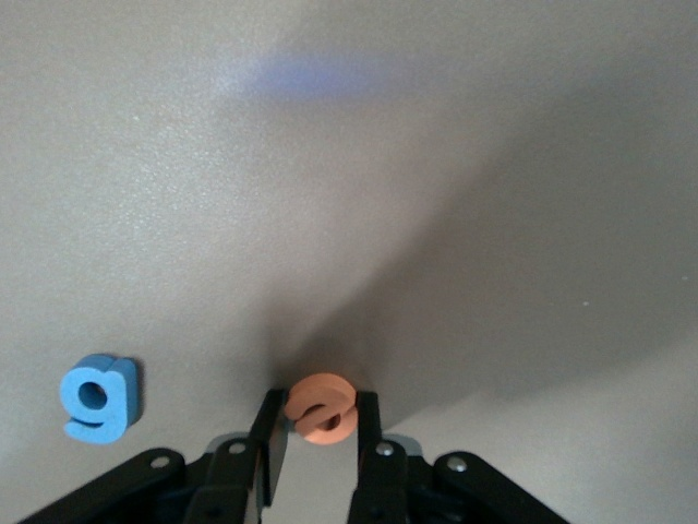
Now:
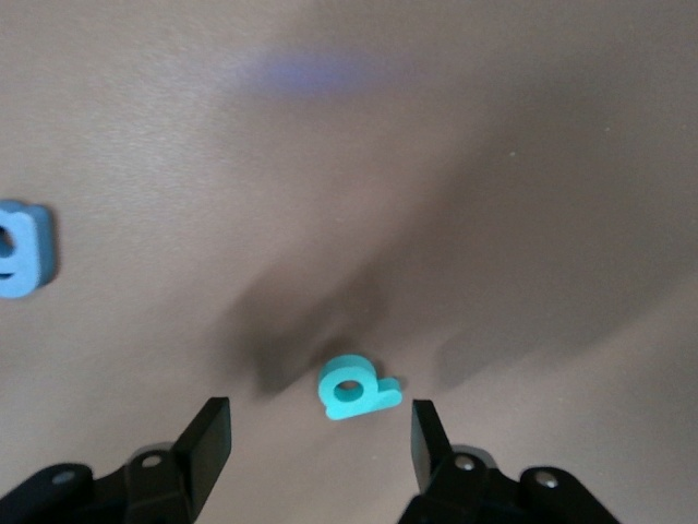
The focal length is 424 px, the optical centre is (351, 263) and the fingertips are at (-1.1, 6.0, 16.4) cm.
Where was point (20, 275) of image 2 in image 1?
[110, 423]
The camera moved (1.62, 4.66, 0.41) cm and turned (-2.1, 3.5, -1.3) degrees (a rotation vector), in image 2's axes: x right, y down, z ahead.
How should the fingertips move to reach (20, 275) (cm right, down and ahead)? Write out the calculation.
Match in image 1: (110, 423)
Lens distortion: small
Without the rotation = (110, 423) rotated by (2.1, -3.5, 1.3) degrees = (74, 405)
Shift in y = 405 - 275 = 130 px
Pixels from centre = 405 - 263 = 142 px
Depth = (focal length * move down - pixels from centre * move ahead) / shift = (424 * 4.66 - 142 * 0.41) / 130 = (1975.84 - 58.22) / 130 = 1917.62 / 130 = 14.8 cm
Right of the camera = (x - centre x) * depth / focal length = (20 - 351) * 14.8 / 424 = -11.6 cm
Down from the camera = (y - centre y) * depth / focal length = (275 - 263) * 14.8 / 424 = 0.4 cm
From the fingertips = (right, down, depth) - fingertips = (-11.6, 0.4, 14.8) - (-1.1, 6.0, 16.4) = (-10.5, -5.6, -1.6) cm
If I closed now, would that point be between the fingertips? no
